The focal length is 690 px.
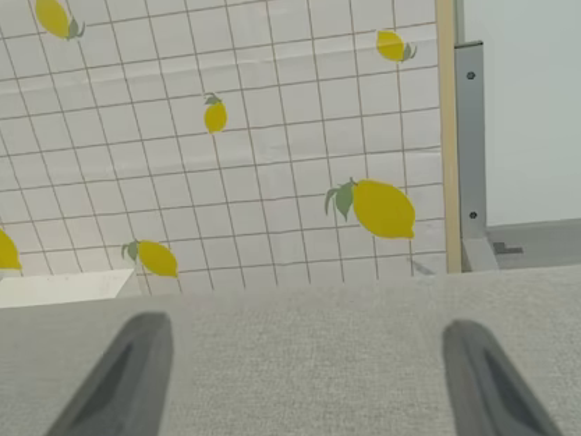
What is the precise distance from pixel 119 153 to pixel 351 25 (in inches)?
14.02

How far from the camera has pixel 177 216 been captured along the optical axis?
3.226 ft

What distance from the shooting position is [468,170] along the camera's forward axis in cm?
103.5

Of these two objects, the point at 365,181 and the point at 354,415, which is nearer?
the point at 354,415

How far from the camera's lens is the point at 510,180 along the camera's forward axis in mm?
1090

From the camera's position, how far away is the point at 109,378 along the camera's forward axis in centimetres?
9.1

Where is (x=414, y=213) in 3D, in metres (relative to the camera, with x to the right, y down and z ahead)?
(0.170, -0.004, 0.939)

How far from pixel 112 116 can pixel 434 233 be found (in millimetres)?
462

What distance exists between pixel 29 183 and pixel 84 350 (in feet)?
2.15

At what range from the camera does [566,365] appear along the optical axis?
323 millimetres

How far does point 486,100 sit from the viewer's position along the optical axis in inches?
41.16

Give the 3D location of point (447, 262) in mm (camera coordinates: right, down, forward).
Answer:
(217, 62, 942)

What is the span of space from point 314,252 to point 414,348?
24.73 inches

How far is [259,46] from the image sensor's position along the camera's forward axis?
2.872 feet

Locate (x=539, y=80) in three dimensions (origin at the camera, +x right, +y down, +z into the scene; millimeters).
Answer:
(365, -199, 1025)

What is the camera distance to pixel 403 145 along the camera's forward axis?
2.961 ft

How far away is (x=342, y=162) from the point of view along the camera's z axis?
0.92m

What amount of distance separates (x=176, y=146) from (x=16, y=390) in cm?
60.5

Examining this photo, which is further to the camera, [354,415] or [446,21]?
[446,21]

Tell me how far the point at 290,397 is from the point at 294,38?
2.038 feet
